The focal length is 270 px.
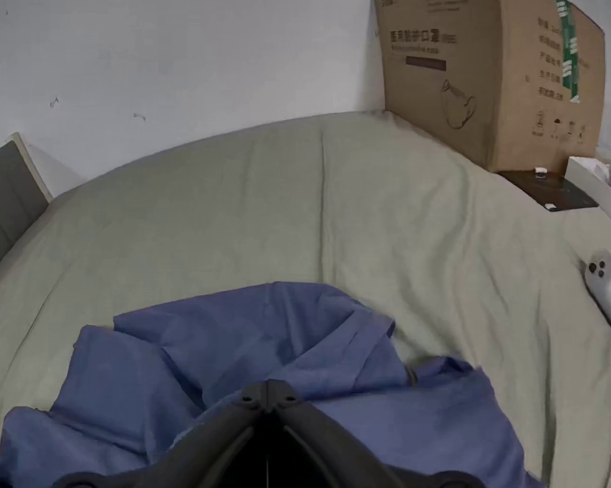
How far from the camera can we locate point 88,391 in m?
0.19

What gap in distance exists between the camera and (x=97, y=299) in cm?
31.5

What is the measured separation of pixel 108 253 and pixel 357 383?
0.47m

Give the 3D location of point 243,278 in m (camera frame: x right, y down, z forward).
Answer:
(-0.075, 0.042, 0.321)

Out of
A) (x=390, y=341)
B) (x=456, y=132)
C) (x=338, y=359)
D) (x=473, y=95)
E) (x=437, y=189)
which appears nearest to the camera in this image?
(x=338, y=359)

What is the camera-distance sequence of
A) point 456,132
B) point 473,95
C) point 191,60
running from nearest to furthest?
point 473,95 < point 456,132 < point 191,60

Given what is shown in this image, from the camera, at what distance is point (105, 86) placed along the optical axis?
2.293 feet

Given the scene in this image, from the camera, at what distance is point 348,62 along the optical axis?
2.819 feet

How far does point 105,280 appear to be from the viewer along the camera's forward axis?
1.138ft

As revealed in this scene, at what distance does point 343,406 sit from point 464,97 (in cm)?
69.3

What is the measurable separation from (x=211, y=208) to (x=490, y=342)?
1.517ft

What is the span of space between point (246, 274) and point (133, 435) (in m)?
0.22

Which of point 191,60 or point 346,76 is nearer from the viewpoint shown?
point 191,60

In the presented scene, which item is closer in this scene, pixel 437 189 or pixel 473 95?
pixel 437 189

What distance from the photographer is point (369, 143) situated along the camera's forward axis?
2.110ft

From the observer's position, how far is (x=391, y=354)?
20.7 centimetres

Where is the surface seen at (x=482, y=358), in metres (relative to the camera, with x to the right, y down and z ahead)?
(0.173, 0.102, 0.209)

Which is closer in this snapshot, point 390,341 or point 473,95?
point 390,341

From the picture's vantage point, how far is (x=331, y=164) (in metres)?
0.56

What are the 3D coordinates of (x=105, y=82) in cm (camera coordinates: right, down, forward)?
(-68.9, -62.4, 69.1)

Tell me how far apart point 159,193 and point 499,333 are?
0.68 meters

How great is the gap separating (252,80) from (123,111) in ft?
1.61

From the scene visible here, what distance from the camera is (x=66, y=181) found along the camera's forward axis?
853 millimetres
